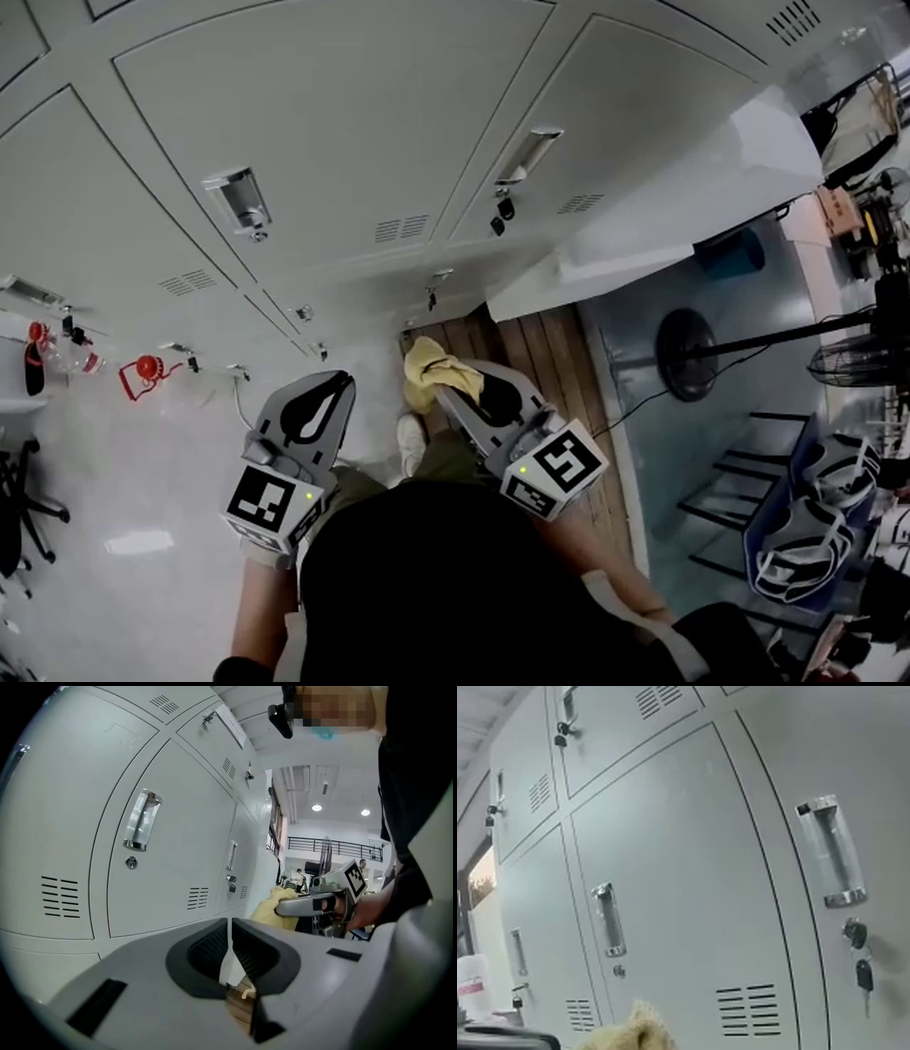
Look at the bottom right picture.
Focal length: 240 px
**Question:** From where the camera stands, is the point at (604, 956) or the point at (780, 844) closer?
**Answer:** point at (780, 844)

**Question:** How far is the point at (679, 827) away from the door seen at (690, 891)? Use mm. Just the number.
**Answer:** 80

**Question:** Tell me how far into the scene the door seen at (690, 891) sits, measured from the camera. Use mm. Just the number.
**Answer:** 288

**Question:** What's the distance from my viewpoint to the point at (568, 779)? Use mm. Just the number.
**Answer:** 419

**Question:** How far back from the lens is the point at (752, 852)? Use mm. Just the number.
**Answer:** 265

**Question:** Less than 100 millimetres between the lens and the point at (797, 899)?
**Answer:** No

